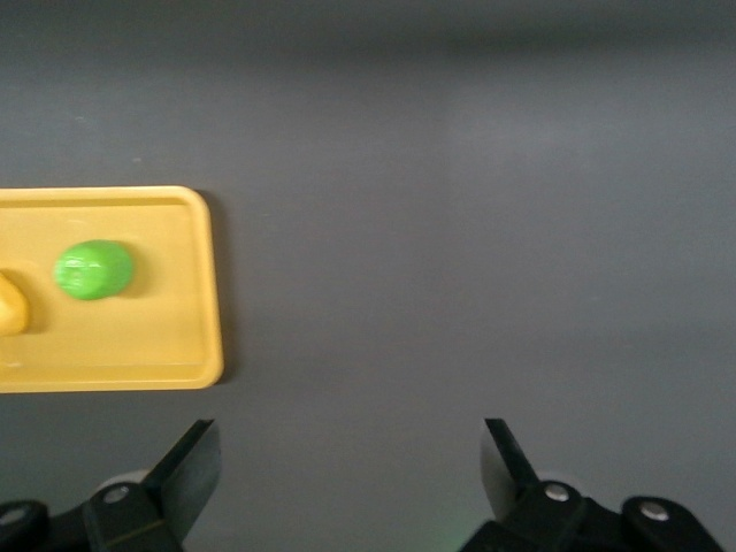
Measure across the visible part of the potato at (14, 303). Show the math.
True size ≈ 6.3 cm
Edges: (14, 284), (14, 334)
Apparent size = 334 − 284 = 50 px
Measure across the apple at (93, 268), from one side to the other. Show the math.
True size ≈ 7.3 cm
Edges: (93, 240), (93, 299)
Apparent size = 299 − 240 = 59 px
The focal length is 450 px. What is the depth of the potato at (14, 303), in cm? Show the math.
Depth = focal length × true size ÷ apparent size = 450 × 6.3 ÷ 50 = 56.7 cm
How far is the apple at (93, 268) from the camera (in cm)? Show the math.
Depth = focal length × true size ÷ apparent size = 450 × 7.3 ÷ 59 = 55.7 cm
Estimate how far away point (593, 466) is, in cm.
65.5
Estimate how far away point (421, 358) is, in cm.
61.5
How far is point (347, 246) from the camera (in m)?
0.58
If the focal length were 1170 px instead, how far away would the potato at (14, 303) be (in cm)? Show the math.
Depth = focal length × true size ÷ apparent size = 1170 × 6.3 ÷ 50 = 147.4 cm
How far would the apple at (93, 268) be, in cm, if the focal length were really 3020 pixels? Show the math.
Depth = focal length × true size ÷ apparent size = 3020 × 7.3 ÷ 59 = 373.7 cm
